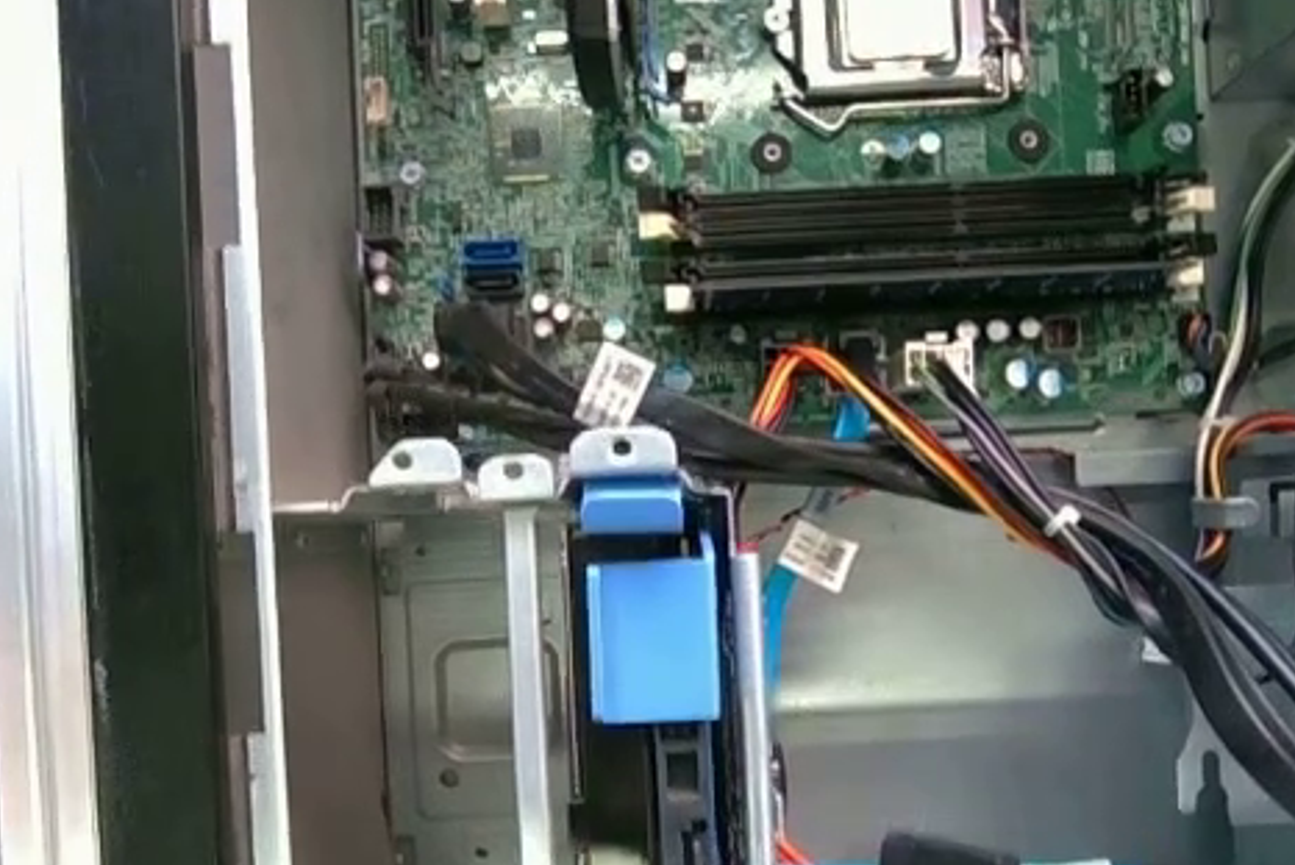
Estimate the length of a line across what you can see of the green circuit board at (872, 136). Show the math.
Physical size ≈ 24.3 cm
Endpoints: (362, 136), (1196, 136)
Size in the image = 1196 - 362 = 834 px
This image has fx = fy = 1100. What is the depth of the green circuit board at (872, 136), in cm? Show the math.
Distance = focal length * physical size / size in the image = 1100 * 24.3 / 834 = 32.1 cm
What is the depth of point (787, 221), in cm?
31.1
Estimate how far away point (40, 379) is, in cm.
34.3
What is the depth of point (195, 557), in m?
0.164
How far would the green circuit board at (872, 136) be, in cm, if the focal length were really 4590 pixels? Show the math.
Distance = focal length * physical size / size in the image = 4590 * 24.3 / 834 = 133.7 cm
